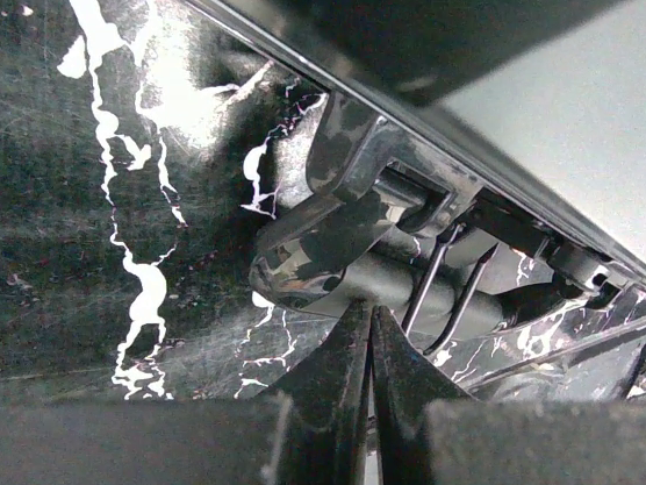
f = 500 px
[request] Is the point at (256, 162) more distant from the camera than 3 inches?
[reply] Yes
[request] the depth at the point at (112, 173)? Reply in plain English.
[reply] Its depth is about 4.5 inches.
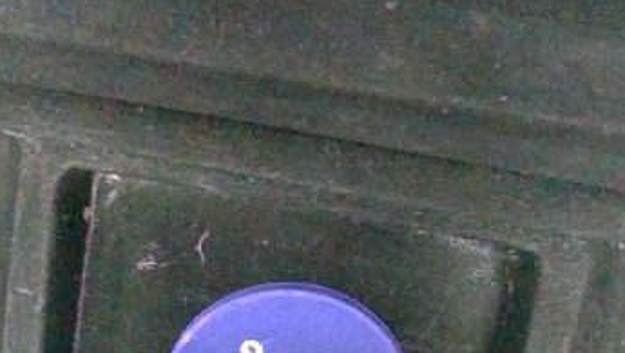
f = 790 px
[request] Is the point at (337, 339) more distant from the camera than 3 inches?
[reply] Yes
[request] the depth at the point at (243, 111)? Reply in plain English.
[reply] Its depth is about 4.8 inches.
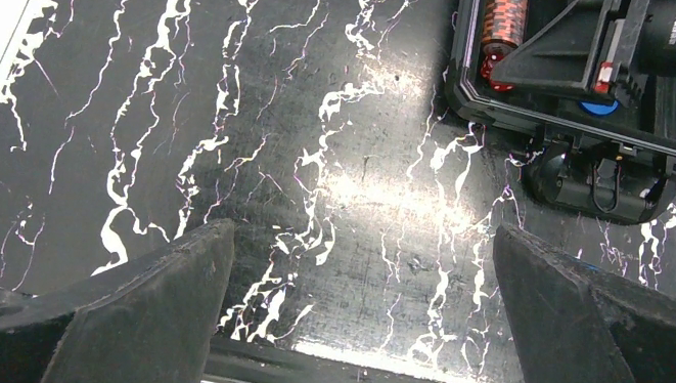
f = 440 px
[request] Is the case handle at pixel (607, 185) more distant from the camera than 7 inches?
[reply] Yes
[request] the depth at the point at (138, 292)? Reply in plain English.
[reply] Its depth is about 3.6 inches.
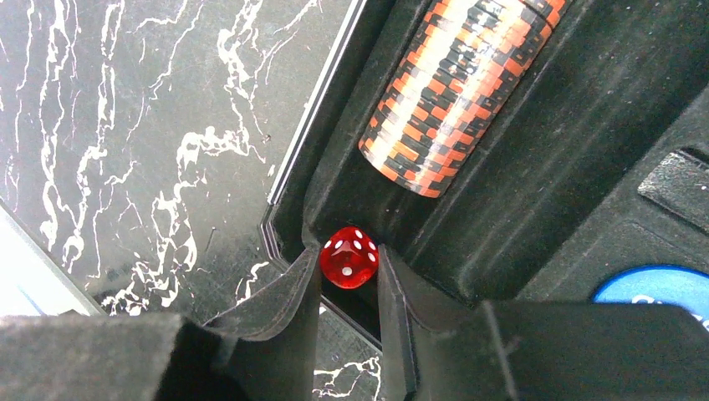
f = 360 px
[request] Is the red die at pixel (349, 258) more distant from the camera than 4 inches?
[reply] Yes
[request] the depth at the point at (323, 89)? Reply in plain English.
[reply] Its depth is about 5.1 inches.
